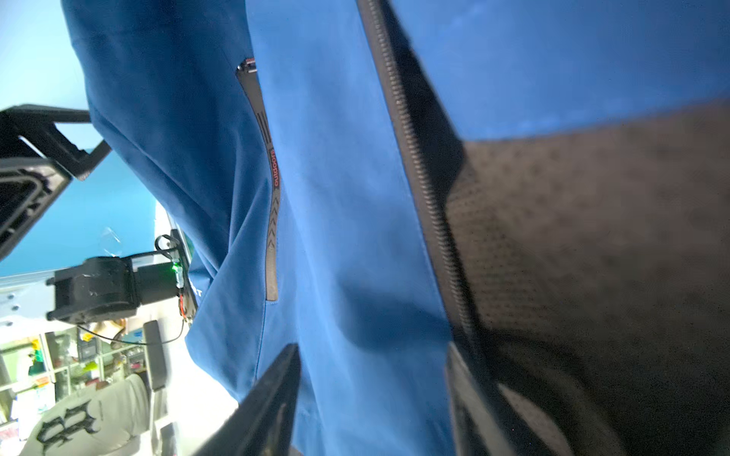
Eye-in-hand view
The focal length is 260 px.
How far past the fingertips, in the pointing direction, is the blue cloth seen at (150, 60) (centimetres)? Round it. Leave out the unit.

12

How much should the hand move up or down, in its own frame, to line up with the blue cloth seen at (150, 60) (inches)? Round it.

4 up

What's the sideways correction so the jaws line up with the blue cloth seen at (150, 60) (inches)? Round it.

5 left

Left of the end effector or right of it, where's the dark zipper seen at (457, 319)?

right

